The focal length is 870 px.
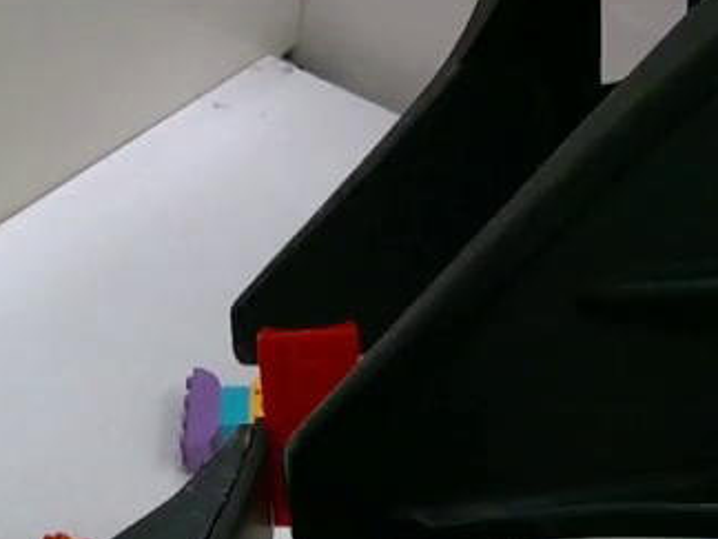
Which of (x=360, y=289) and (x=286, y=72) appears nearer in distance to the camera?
(x=360, y=289)

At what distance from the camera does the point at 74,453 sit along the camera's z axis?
0.542 meters

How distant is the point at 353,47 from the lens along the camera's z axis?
3.074 feet

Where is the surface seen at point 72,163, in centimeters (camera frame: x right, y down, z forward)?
(-23.8, -8.7, 72.9)

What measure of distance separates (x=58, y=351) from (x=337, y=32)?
492 mm

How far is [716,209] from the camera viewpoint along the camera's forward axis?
84mm

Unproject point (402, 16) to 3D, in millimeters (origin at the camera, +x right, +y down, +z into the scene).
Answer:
(43, -249, 888)

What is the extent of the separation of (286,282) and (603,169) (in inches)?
3.63

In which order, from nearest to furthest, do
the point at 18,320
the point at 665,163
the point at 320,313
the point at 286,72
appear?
the point at 665,163, the point at 320,313, the point at 18,320, the point at 286,72

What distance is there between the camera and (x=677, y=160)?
0.272 ft

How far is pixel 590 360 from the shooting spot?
85mm

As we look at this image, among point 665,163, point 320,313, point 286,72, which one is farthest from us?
point 286,72

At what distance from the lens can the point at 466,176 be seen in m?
0.170

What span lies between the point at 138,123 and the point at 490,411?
74.5 cm

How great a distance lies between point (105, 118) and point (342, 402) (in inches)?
27.75

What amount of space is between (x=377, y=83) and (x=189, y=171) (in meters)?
0.268

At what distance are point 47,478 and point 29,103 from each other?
290 millimetres

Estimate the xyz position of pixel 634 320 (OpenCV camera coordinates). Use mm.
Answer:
(27, 5, 84)

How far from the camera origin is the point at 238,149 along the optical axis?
2.629 feet

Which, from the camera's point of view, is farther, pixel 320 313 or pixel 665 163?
pixel 320 313

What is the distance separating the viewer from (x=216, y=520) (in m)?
0.098

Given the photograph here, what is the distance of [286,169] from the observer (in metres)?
0.790

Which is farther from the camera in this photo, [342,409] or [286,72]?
[286,72]
